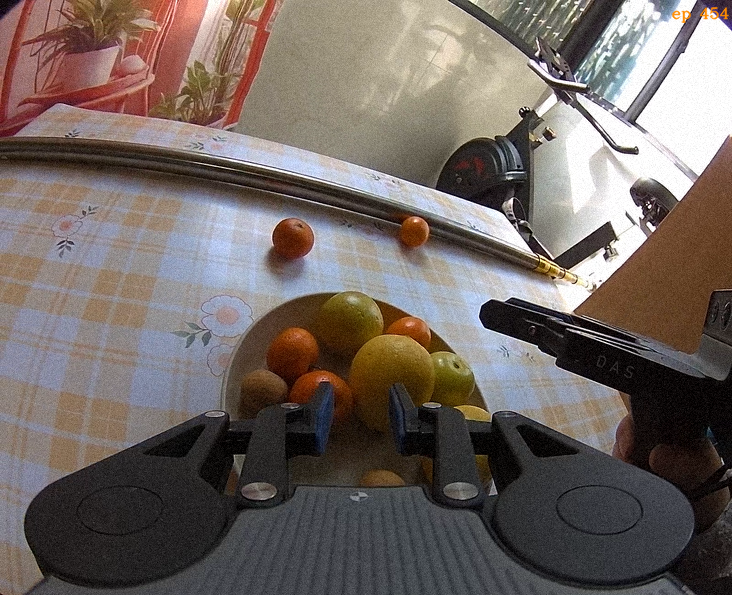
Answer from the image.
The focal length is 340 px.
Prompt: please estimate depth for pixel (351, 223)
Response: approx. 15.3 inches

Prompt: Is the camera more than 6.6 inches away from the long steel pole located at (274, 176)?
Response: yes

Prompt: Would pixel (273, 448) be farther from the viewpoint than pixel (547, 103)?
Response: no

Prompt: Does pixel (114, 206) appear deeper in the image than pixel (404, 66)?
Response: no

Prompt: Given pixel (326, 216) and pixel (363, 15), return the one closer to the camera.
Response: pixel (326, 216)

